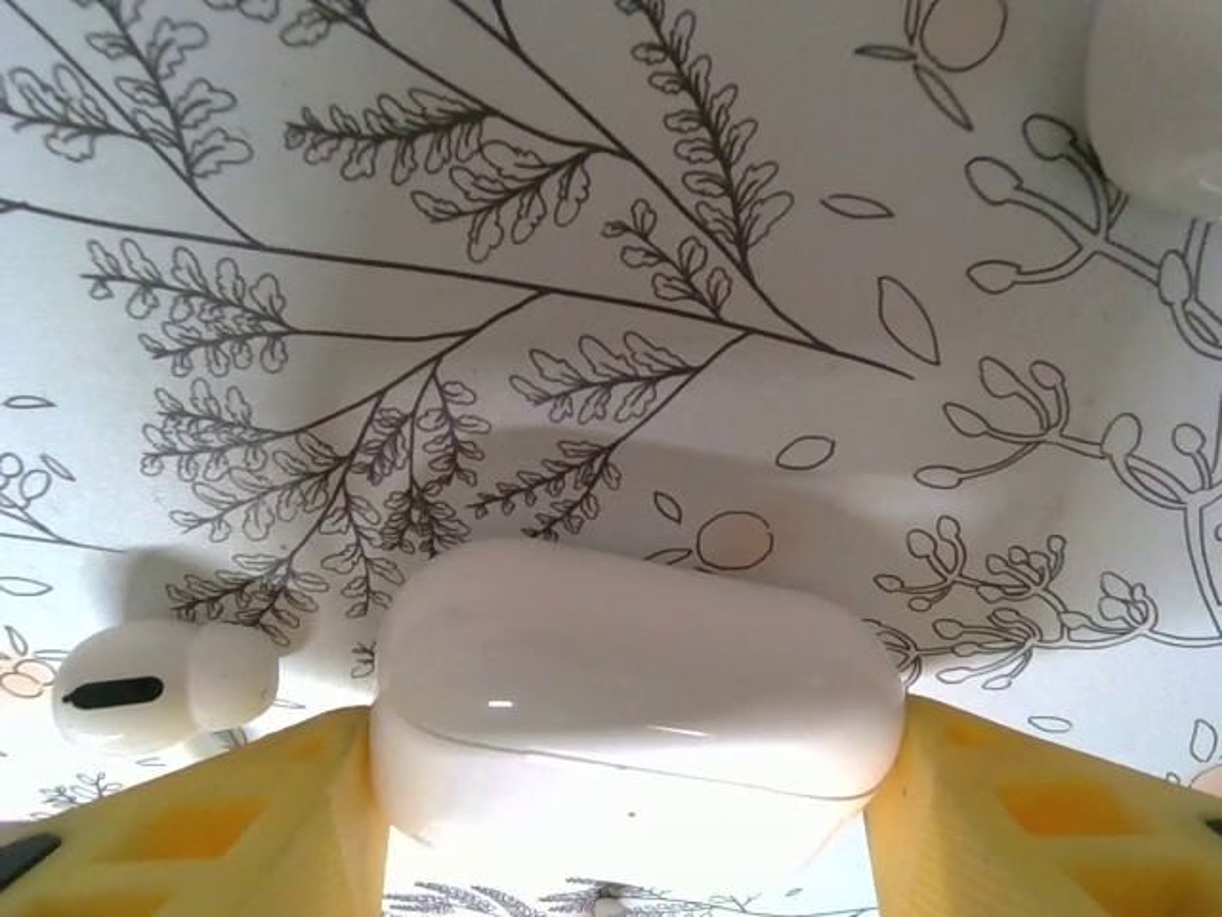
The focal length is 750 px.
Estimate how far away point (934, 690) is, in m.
0.102
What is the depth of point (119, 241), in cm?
6.9
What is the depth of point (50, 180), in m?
0.066
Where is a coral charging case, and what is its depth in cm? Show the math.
Position in the image: (592, 715)
Edges: (379, 690), (892, 760)
Span in the image = √((892 - 379)² + (760 - 690)²) = 518 px
Real span ≈ 5.5 cm
Depth = focal length × real span / span in the image = 750 × 5.5 / 518 = 8.0 cm
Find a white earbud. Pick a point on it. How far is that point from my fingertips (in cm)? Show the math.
Where the fingertips would meet: pixel (626, 742), depth ≈ 9.3 cm
White earbud: pixel (146, 686), depth ≈ 8.3 cm
Ahead = object depth - fingertip depth = 8.3 - 9.3 = -1.0 cm
Right of the fingertips ≈ -5.4 cm
Down from the fingertips ≈ -1.0 cm
Straight-line distance = √(ahead² + right² + down²) = √((-1.0)² + (-5.4)² + (-1.0)²) = 5.6 cm
